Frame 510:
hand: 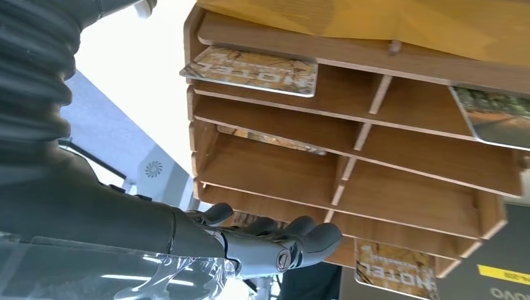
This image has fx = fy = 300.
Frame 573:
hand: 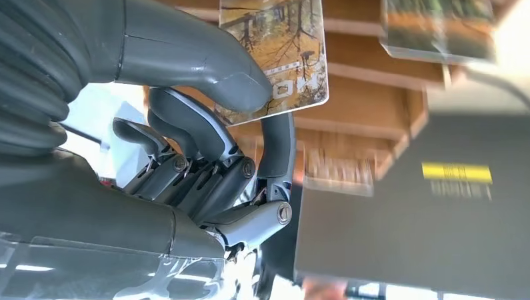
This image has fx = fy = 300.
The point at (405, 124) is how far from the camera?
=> Approximately 0.272 m
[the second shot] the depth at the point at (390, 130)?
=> Approximately 0.272 m
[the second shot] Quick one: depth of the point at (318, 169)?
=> Approximately 0.286 m
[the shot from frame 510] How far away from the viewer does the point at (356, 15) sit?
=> Approximately 0.179 m
